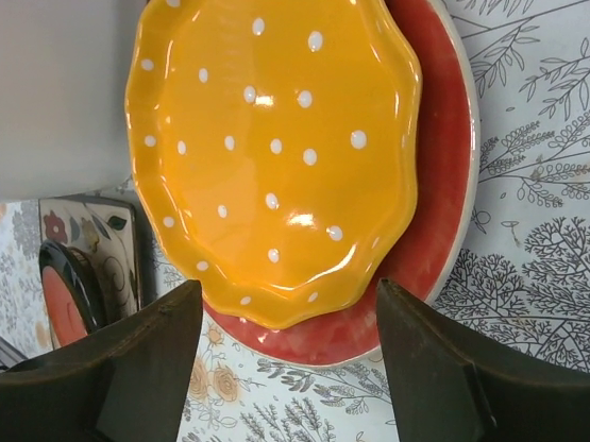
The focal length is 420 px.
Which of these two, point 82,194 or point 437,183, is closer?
point 437,183

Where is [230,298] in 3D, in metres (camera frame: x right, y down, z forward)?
(-0.038, 0.045, 0.241)

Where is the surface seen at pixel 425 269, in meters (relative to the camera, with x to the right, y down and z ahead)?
(0.054, 0.020, 0.171)

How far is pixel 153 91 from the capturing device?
25.9 centimetres

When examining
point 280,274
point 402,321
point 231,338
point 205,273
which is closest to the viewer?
point 402,321

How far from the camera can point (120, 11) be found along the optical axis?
28.9cm

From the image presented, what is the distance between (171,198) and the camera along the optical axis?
0.272 metres

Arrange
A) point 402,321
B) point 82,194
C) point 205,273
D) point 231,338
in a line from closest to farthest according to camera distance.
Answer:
point 402,321
point 205,273
point 231,338
point 82,194

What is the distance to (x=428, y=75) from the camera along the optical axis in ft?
0.536

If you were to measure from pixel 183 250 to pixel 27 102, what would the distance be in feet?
0.414

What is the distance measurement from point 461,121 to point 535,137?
34 mm

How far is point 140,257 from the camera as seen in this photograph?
34.0 cm

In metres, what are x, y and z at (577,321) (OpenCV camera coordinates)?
(0.110, 0.039, 0.160)

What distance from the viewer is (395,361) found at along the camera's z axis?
120 mm

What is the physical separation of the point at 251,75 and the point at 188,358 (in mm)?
146

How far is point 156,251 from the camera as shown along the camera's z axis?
349 millimetres

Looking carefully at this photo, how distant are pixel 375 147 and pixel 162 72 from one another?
14.9 cm

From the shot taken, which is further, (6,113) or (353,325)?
(6,113)

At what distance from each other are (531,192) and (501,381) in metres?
0.128

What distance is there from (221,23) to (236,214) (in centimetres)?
10.1

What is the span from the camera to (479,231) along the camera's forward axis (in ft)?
0.593

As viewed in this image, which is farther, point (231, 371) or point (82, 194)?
point (82, 194)

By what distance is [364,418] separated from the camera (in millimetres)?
230
